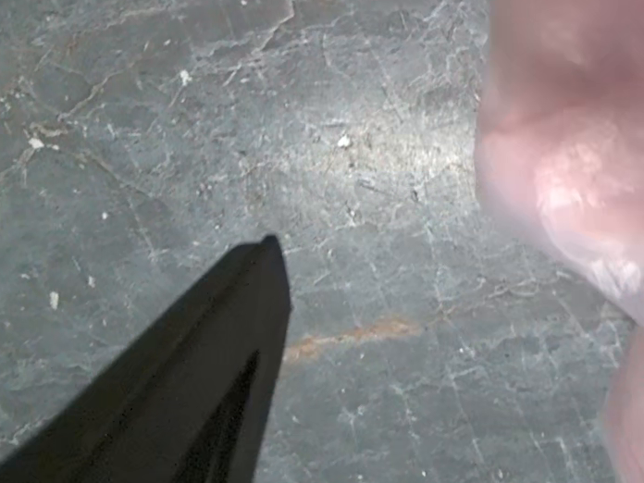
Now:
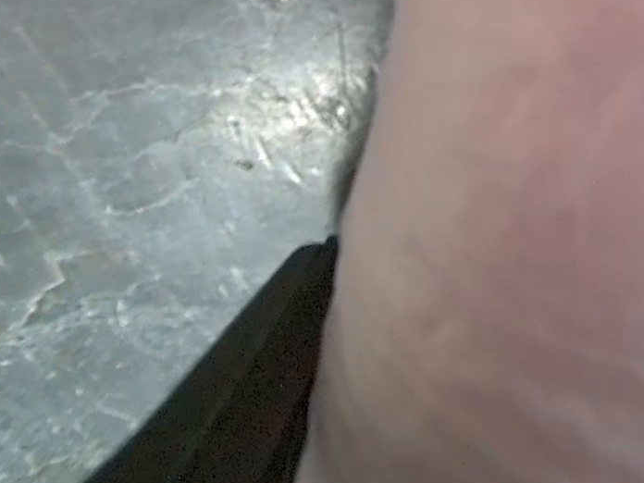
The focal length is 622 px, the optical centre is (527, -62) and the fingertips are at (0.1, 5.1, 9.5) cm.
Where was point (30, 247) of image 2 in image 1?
out of view
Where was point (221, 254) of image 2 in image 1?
out of view
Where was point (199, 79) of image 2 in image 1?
out of view
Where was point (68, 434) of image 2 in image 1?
[273, 141]
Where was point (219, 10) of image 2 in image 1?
out of view
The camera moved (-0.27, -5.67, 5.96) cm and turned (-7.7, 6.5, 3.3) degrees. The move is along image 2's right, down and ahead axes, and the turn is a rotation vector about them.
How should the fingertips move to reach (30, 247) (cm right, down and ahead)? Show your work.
In image 1: out of view, so can't triangulate
Depth by eye ≈ 11.2 cm
Right of the camera ≈ -9.0 cm
Down from the camera ≈ 5.2 cm
Offset = (right, down, depth) - fingertips = (-9.0, 5.2, 11.2) - (0.1, 5.1, 9.5) = (-9.1, 0.1, 1.7) cm
Would the fingertips close on that exact spot? no
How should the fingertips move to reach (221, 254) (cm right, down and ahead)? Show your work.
In image 1: out of view, so can't triangulate
Depth by eye ≈ 10.8 cm
Right of the camera ≈ -5.3 cm
Down from the camera ≈ 5.1 cm
Offset = (right, down, depth) - fingertips = (-5.3, 5.1, 10.8) - (0.1, 5.1, 9.5) = (-5.4, 0.0, 1.3) cm
Would the fingertips close on that exact spot? no
